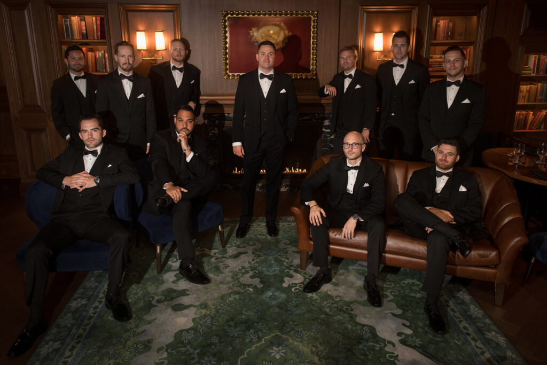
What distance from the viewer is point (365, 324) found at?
2816 mm

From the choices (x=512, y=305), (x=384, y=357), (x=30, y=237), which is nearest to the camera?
(x=384, y=357)

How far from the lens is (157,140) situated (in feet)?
12.1

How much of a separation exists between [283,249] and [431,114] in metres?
1.99

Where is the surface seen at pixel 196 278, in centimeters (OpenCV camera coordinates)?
(-63, 78, 331)

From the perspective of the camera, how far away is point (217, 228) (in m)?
4.38

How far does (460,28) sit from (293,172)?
3005 millimetres

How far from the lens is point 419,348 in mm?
2580

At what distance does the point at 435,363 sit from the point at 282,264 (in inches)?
59.9

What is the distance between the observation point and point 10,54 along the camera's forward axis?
5180 mm

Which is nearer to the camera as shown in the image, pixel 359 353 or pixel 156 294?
pixel 359 353

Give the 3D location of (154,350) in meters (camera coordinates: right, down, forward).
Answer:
(-0.75, 1.06, 2.55)

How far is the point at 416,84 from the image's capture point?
171 inches

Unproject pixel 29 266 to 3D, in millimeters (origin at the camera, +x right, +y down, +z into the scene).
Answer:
(-1627, 563, 2713)

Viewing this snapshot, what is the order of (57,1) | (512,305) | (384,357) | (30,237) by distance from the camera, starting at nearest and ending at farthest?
(384,357)
(512,305)
(30,237)
(57,1)

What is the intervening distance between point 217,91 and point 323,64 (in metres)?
1.46

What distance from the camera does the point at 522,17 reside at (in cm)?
527

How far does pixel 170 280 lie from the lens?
337cm

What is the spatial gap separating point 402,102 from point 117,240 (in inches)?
125

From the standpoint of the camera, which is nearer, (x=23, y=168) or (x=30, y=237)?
(x=30, y=237)

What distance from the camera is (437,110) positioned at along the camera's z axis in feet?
13.1

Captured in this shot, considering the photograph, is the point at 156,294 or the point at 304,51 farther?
the point at 304,51

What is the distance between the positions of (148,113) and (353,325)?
9.77 feet
